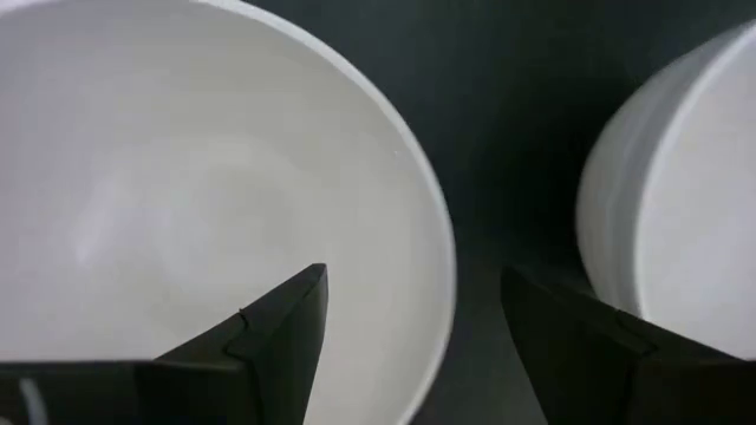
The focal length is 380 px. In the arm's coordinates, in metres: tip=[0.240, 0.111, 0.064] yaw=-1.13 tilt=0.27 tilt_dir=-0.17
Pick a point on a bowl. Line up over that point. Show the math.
Bowl: at (177, 177)
Spot straight below the gripper: (376, 233)
Offset right in the image ≈ -0.095 m
Offset up in the image ≈ 0.028 m
Image right, in the arm's axes = (cos(yaw), sin(yaw)) = (cos(-1.13), sin(-1.13)) = (0.427, -0.904)
Image up, in the arm's axes = (-sin(yaw), cos(yaw)) = (0.904, 0.427)
Move = offset right * image right + offset up * image up = -0.095 * (0.427, -0.904) + 0.028 * (0.904, 0.427) = (-0.015, 0.098) m
Target = tip + move = (0.240, 0.111) + (-0.015, 0.098) = (0.225, 0.209) m
Distance to move = sqrt((-0.015)^2 + 0.098^2) = 0.099 m
Lined up already (within 0.02 m)? 0.099 >= 0.02, so no
